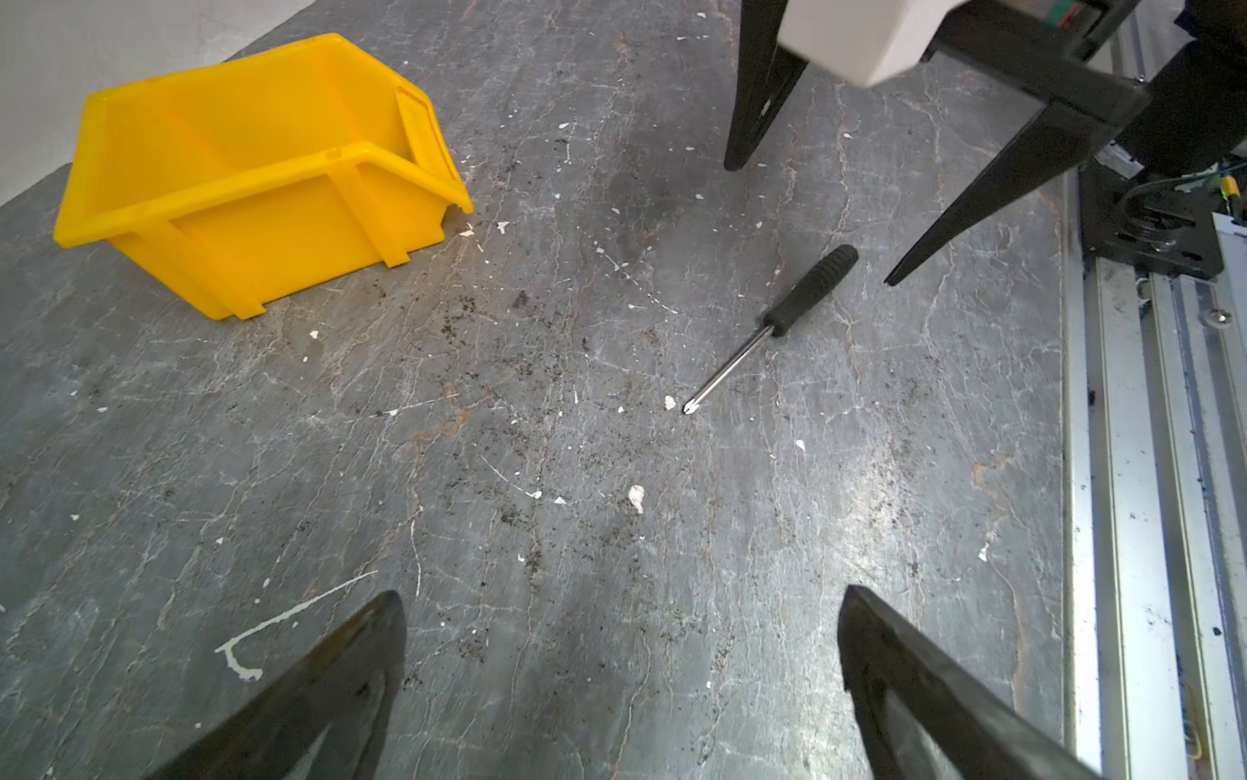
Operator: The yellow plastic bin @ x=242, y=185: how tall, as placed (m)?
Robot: 0.081
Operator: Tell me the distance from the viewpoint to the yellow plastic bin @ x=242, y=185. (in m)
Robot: 0.219
